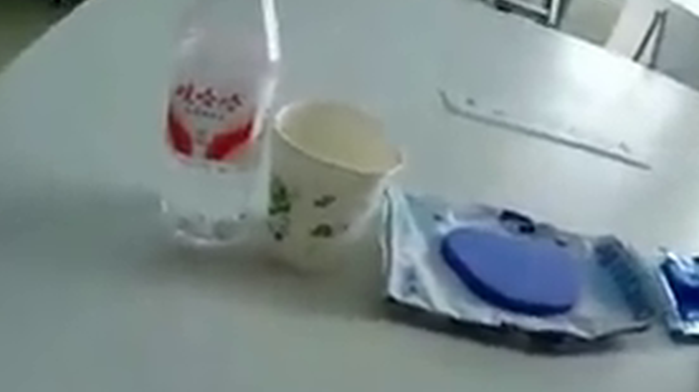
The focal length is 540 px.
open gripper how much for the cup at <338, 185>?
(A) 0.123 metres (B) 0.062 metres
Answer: (B) 0.062 metres
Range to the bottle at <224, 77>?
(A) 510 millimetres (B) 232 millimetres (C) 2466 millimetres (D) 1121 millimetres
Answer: (B) 232 millimetres
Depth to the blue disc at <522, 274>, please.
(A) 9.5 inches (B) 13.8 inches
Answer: (B) 13.8 inches
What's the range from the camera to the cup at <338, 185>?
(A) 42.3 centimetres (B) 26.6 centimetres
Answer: (B) 26.6 centimetres
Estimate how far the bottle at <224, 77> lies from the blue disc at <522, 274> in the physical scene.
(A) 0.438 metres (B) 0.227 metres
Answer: (B) 0.227 metres
